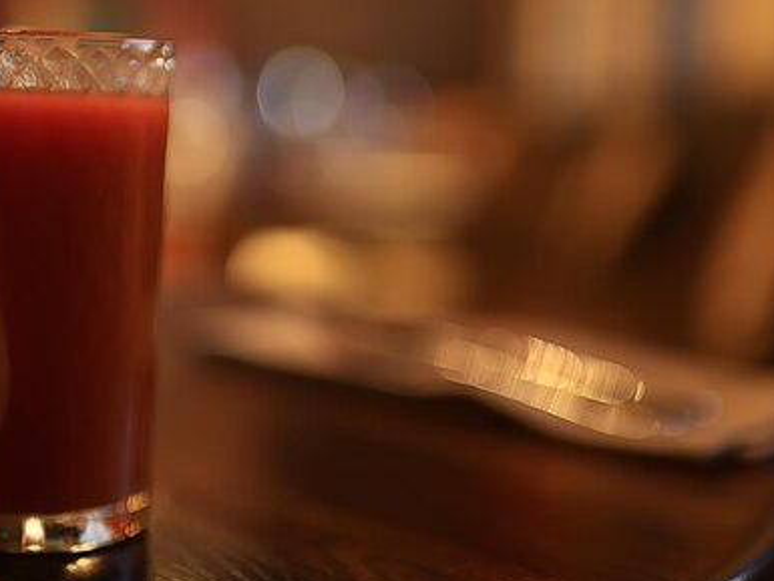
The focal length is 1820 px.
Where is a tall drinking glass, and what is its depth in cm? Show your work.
Location: (43, 280)
Edges: (43, 35), (43, 549)
Size in the image = 549 − 35 = 514 px
True size ≈ 13.1 cm
Depth = focal length × true size ÷ size in the image = 1820 × 13.1 ÷ 514 = 46.4 cm
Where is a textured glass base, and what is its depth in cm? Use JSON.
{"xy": [43, 525], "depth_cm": 46.0}
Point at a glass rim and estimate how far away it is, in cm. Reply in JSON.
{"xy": [39, 37], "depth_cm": 45.8}
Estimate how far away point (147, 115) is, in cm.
47.5
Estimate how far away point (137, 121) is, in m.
0.473
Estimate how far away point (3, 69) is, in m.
0.461
